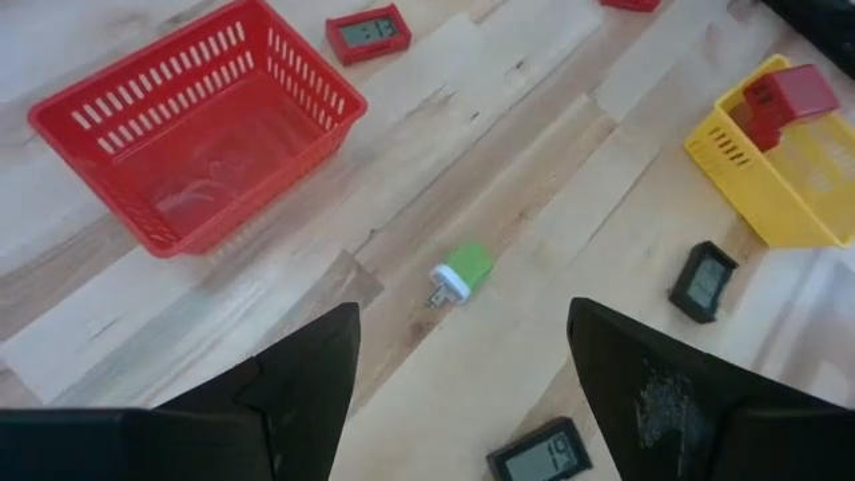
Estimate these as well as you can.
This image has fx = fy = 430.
Which direction in the image should the yellow bin near [772, 199] move to be in line with the gripper? Pick right or left.
[A] right [B] left
B
To get to the yellow bin near [772, 199] in this view, which way must the red basket near [191, 131] slide, left or right?
[A] left [B] right
B
